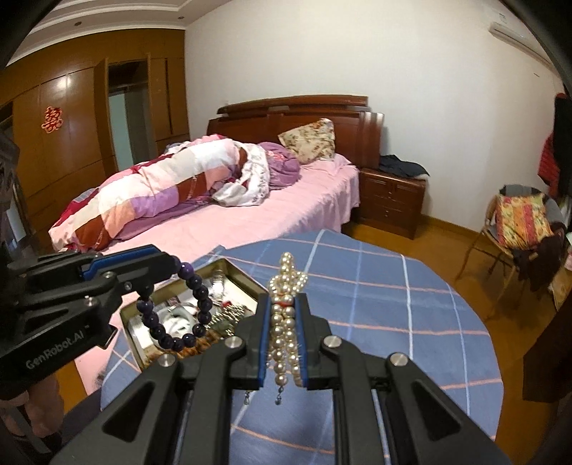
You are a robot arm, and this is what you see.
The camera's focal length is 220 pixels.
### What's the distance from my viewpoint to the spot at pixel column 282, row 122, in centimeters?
Around 183.6 centimeters.

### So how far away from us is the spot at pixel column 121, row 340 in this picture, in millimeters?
Around 247 millimeters.

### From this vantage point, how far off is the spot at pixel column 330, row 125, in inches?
Around 61.8 inches.

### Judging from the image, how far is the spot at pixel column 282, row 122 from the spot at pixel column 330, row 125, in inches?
Around 19.8 inches.

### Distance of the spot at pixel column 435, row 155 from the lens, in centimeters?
Around 140.3 centimeters.

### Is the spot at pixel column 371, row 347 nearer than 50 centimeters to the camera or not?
Yep.

